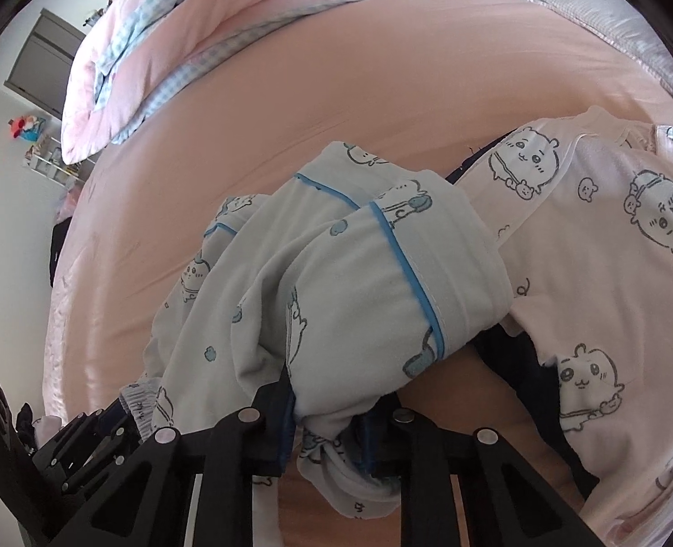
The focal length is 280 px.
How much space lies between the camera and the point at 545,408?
0.070m

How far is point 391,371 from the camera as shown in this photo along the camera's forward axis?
0.250 ft

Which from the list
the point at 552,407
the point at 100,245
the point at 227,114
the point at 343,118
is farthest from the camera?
the point at 100,245

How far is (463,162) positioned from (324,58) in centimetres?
23.1

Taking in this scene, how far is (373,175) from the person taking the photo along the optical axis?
14.3cm

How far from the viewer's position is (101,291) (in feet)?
1.010

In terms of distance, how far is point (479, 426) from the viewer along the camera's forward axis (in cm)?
9.2

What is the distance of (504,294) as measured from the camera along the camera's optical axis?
2.96 inches

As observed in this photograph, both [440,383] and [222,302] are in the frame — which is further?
[222,302]

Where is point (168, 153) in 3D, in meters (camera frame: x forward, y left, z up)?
(0.341, 0.255, 0.189)

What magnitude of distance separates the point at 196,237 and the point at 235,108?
0.189m

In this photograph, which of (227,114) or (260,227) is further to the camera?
(227,114)

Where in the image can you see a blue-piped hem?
[413, 269]

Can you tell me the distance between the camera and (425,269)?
3.13 inches

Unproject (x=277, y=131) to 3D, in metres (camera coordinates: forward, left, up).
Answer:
(0.221, 0.051, 0.127)

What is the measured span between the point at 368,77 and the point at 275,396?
24.9 cm

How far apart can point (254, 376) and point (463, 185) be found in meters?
0.125

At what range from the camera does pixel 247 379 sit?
0.103 metres

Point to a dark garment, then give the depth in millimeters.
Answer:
[523,351], 84 millimeters
